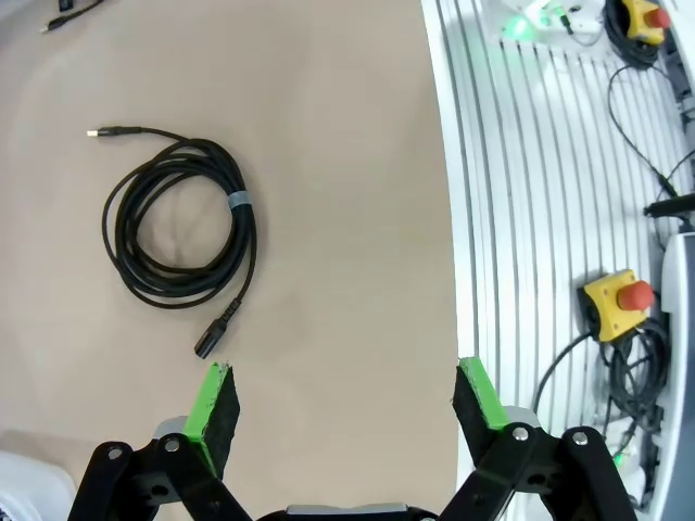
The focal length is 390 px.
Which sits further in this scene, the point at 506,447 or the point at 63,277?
the point at 63,277

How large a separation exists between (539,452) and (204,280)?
0.873 ft

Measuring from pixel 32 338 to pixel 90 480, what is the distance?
33.2cm

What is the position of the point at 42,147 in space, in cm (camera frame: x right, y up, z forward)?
(-30.6, 12.2, 30.1)

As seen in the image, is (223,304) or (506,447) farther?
(223,304)

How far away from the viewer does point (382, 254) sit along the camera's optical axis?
322 millimetres

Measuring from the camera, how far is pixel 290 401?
314mm

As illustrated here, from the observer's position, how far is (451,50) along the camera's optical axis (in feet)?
1.570

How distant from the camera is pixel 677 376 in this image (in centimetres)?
44.1

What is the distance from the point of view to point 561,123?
48.9 centimetres

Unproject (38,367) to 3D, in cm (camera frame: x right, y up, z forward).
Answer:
(-30.4, -9.9, 29.7)

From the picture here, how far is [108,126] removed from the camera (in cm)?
30.7

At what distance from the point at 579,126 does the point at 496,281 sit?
10.96 inches

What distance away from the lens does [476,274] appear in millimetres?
473

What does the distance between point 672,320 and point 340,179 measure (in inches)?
21.85

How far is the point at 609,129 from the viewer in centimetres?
49.7

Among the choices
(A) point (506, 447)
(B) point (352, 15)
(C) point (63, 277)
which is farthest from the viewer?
(B) point (352, 15)

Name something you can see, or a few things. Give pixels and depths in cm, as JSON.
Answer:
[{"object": "yellow stop button", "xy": [618, 305], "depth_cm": 42.6}]
